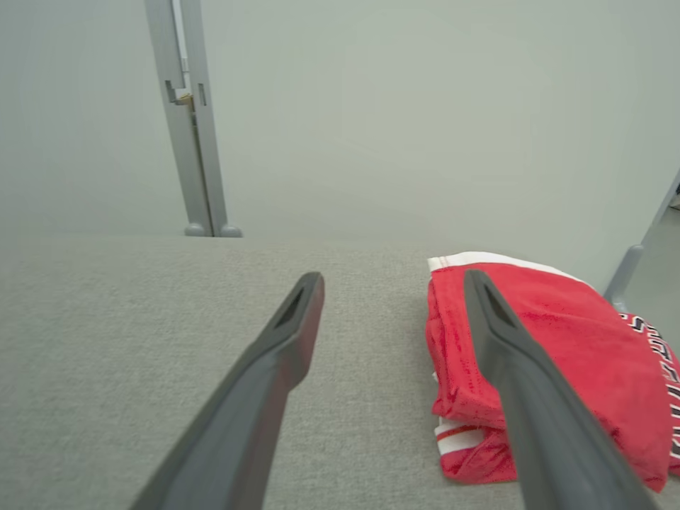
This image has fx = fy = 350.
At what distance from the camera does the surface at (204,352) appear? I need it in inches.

10.7 in.

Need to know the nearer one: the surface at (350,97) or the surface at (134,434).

The surface at (134,434).

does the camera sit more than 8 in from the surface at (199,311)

Yes.

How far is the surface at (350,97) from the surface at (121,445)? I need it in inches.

23.1 in.

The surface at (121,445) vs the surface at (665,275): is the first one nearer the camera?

Yes.

